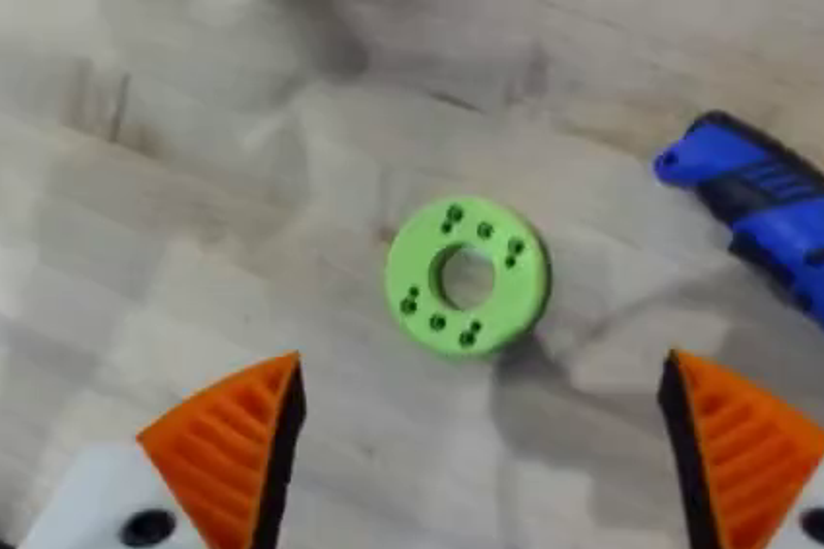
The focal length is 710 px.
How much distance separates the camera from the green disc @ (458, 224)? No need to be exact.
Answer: Close to 386 mm.
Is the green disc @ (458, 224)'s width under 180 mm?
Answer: yes
